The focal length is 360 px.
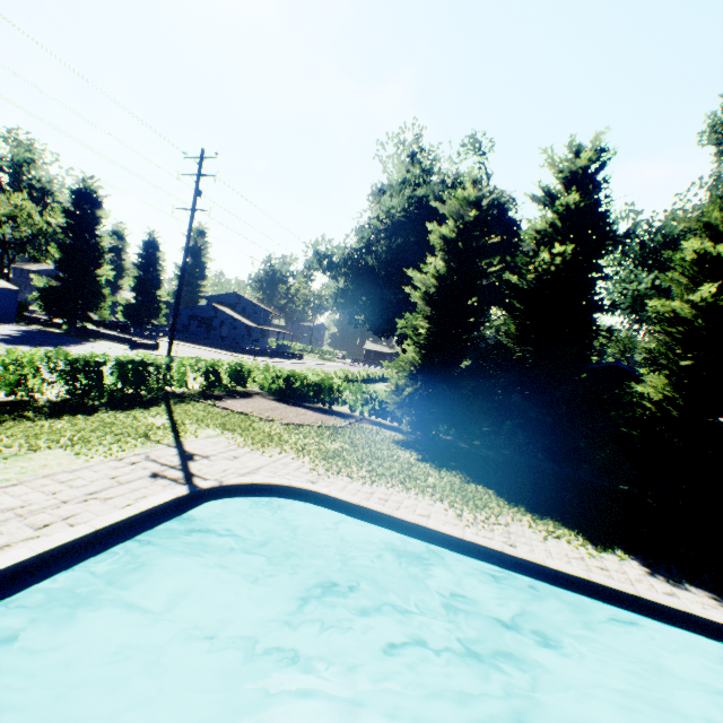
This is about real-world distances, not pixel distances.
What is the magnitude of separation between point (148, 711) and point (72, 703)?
4.18 feet

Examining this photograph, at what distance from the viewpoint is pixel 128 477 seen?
26.3 ft

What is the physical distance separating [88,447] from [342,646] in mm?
7757

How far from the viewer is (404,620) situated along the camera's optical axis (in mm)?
8406

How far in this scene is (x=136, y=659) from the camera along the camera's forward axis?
23.2 feet

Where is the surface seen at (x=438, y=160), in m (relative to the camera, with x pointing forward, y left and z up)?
(30.06, -6.44, 16.68)

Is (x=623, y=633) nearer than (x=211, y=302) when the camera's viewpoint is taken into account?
Yes

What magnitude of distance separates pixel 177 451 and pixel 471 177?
16.0m

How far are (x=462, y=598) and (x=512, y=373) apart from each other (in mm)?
8661

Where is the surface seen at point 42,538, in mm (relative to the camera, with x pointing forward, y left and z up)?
(5527, 4880, -2703)

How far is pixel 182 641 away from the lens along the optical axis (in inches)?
301

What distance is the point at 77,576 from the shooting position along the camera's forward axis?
5.81 meters

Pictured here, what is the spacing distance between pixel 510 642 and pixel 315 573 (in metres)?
4.59

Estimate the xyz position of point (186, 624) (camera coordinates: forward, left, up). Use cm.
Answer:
(809, 391, -588)

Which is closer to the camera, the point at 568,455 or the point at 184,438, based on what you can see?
the point at 184,438

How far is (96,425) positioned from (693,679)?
15.3 meters

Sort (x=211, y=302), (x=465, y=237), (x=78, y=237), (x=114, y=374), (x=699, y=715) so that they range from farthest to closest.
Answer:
(x=211, y=302) → (x=78, y=237) → (x=465, y=237) → (x=114, y=374) → (x=699, y=715)

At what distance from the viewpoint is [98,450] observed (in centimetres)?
914

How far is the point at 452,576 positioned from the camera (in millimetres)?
8102

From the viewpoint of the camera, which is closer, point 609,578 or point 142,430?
point 609,578

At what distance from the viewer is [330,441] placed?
14.1 meters

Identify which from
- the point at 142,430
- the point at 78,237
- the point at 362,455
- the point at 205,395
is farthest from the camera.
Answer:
the point at 78,237

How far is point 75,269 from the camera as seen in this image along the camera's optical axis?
3553cm
